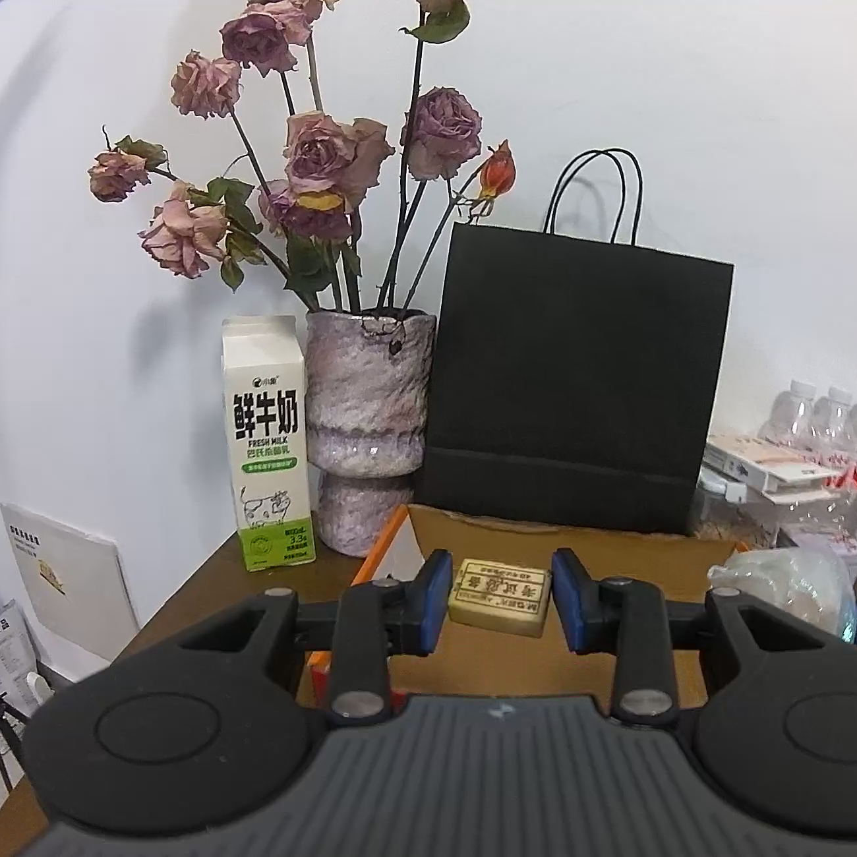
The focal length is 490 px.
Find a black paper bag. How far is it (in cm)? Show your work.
Location: (577, 361)
Edges: (554, 523), (594, 241)
Size in pixels = sqrt((594 - 554)**2 + (523 - 241)**2) = 285 px
True size ~ 25.5 cm
Depth = focal length * true size / size in pixels = 490 * 25.5 / 285 = 43.8 cm
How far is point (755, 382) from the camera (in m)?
0.527
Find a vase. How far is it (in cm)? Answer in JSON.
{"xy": [368, 364], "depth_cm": 40.6}
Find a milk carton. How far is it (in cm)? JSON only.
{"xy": [262, 352], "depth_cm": 38.2}
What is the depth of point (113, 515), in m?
0.610
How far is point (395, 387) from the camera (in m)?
0.422
